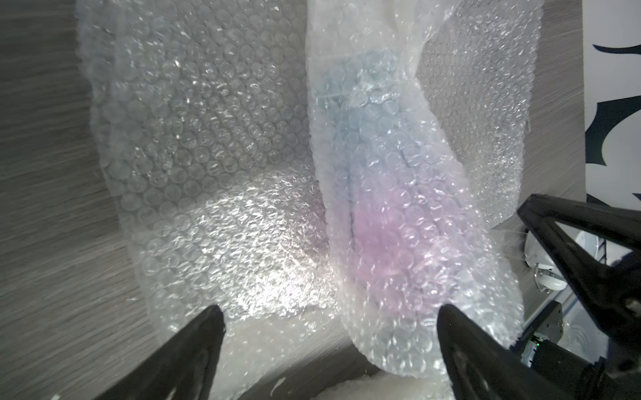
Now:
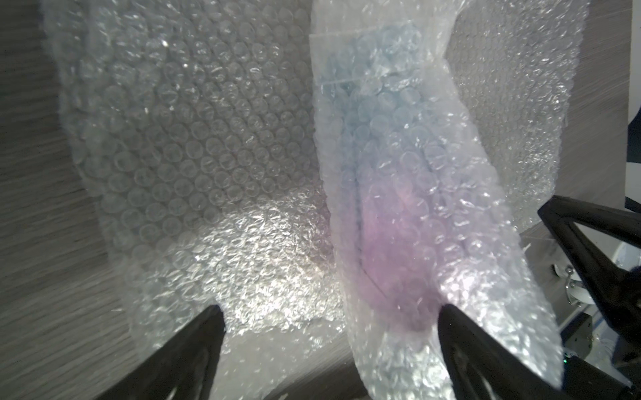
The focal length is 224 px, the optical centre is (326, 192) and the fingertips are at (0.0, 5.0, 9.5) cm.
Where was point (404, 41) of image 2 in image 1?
[384, 63]
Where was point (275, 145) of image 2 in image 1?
[272, 150]
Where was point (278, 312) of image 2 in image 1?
[276, 300]
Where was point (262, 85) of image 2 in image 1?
[261, 98]
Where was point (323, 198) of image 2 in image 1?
[316, 196]
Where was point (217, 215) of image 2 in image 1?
[221, 212]
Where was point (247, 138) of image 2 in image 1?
[248, 144]
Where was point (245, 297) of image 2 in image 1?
[246, 286]
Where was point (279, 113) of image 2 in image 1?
[275, 122]
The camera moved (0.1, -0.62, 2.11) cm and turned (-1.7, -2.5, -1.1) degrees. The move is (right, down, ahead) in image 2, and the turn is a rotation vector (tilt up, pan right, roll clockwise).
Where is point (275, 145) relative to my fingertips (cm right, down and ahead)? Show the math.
Same point in image 1: (272, 150)
Lens distortion: small
Without the rotation = (272, 150) rotated by (1.7, 2.5, 1.1) degrees = (283, 143)
Disparity in x = 283 − 275 = 8 px, too small to triangulate
Depth by eye ≈ 14.1 cm
Right of the camera ≈ -3.2 cm
Down from the camera ≈ -2.8 cm
Offset = (right, down, depth) − fingertips = (-3.2, -2.8, 14.1) − (0.0, 5.0, 9.5) = (-3.2, -7.8, 4.6) cm
Between the fingers? no
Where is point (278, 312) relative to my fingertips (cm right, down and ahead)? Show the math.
Same point in image 1: (276, 300)
Lens distortion: small
Without the rotation = (276, 300) rotated by (1.7, 2.5, 1.1) degrees = (285, 290)
Disparity in y = 290 − 312 = -22 px
Pixels from centre = 290 − 192 = 98 px
Depth = (focal length × move down − pixels from centre × move ahead) ÷ disparity = (224 × (-0.62) − 98 × 2.11) ÷ (-22) = (-138.88 − 206.78) ÷ (-22) = -345.66 ÷ (-22) = 15.7 cm
Right of the camera ≈ -3.4 cm
Down from the camera ≈ 7.9 cm
Offset = (right, down, depth) − fingertips = (-3.4, 7.9, 15.7) − (0.0, 5.0, 9.5) = (-3.4, 2.9, 6.2) cm
Between the fingers? no
